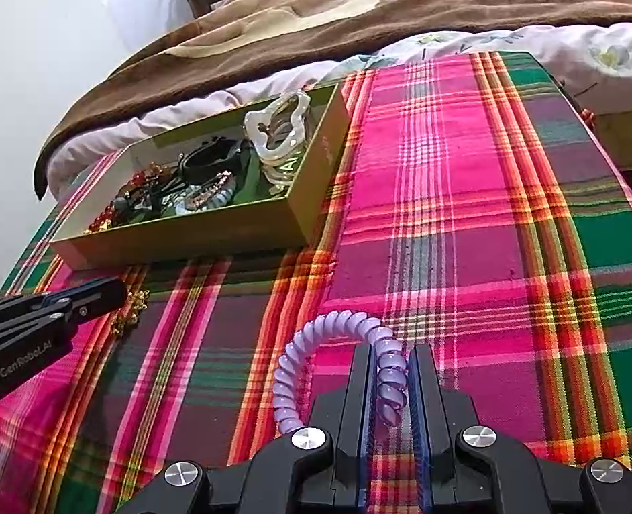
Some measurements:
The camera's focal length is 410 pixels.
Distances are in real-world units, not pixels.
pixel <520, 47> ↔ pixel <60, 50> distance	178.1 cm
pixel <239, 133> ↔ pixel <453, 428> distance	33.0 cm
pixel <571, 247> ↔ pixel <383, 366> distance	11.7 cm
nearest pick (pixel <571, 247>, pixel <219, 301>)	pixel <571, 247>
pixel <520, 47> vs pixel <453, 428> depth delta	39.0 cm
